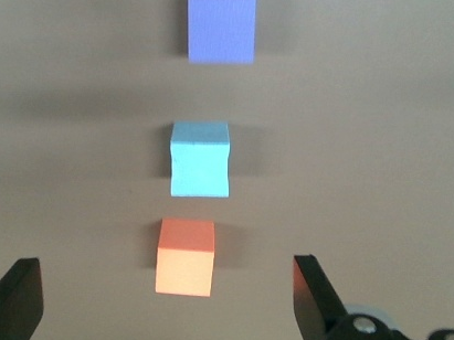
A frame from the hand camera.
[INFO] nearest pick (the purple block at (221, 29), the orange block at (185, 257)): purple block
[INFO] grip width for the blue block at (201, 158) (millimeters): 57
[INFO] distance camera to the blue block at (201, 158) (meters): 0.417
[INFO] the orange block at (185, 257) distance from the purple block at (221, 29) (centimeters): 24.9
